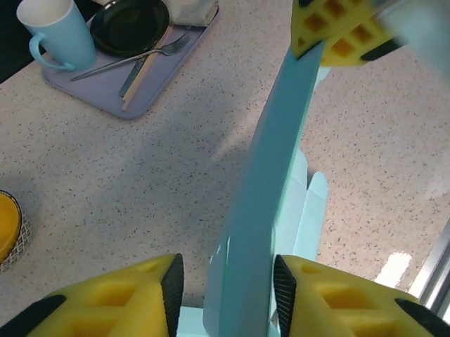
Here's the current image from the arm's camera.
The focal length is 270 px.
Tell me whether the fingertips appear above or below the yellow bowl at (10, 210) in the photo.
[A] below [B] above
[A]
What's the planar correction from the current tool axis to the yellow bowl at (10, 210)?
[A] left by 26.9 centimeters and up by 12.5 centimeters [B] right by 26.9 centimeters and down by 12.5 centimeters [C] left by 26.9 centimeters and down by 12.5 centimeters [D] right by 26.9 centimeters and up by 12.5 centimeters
[C]
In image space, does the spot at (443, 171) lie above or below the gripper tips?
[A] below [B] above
[B]
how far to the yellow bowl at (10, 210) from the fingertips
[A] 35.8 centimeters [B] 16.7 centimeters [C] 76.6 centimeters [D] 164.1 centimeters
[A]
